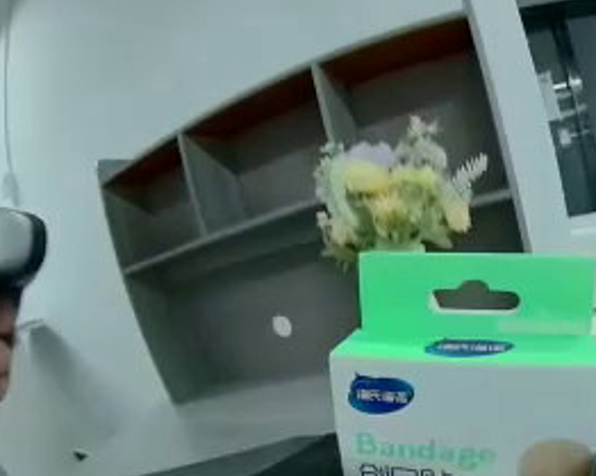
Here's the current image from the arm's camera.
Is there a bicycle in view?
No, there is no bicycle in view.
Estimate how far from the lens point (590,117) is.
That's 236.5 cm.
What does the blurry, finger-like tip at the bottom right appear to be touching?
It appears to be touching a green and white box labelled Bandage.
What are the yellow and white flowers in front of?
The wall shelf unit
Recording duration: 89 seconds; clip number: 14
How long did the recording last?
89 seconds
Looking at this photo, what's the depth of the bandage box @ (469,424)?
6.0 cm or so.
